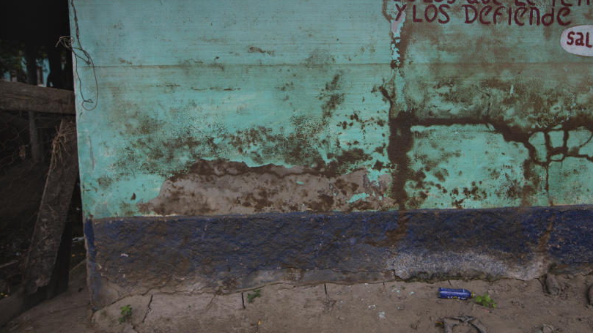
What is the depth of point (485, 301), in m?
2.705
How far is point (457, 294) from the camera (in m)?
2.732
